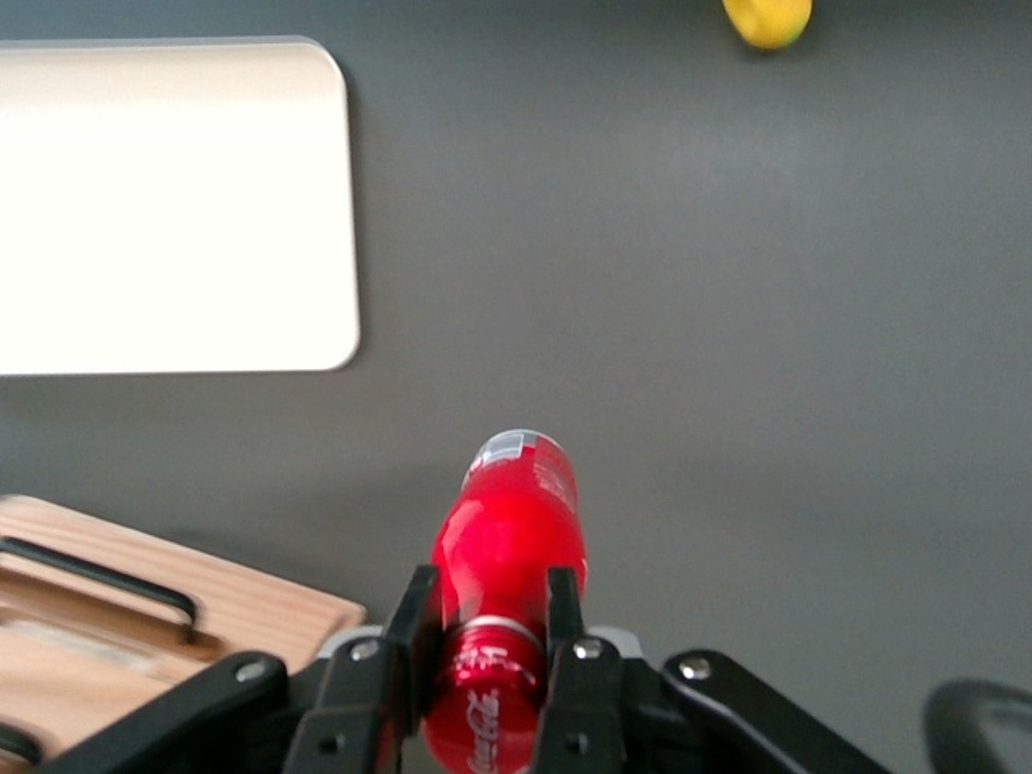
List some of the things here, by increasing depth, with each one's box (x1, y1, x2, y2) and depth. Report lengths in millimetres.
1. wooden box: [0, 497, 364, 759], 401 mm
2. white tray: [0, 39, 360, 374], 521 mm

